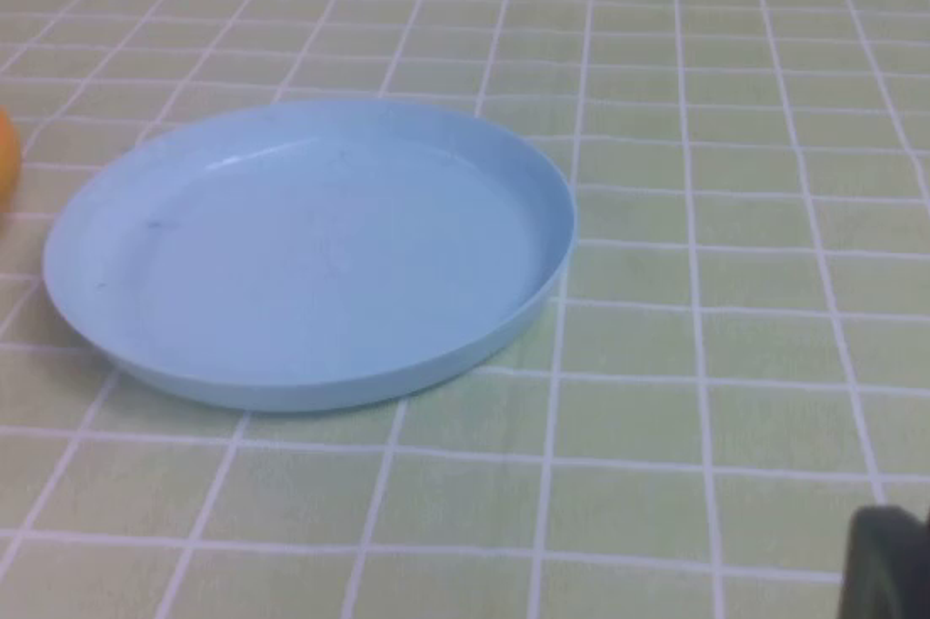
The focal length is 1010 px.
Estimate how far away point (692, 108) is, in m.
0.467
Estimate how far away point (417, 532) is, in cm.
28.5
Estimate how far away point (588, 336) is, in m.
0.349
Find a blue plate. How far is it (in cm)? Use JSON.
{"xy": [313, 248], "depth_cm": 37.8}
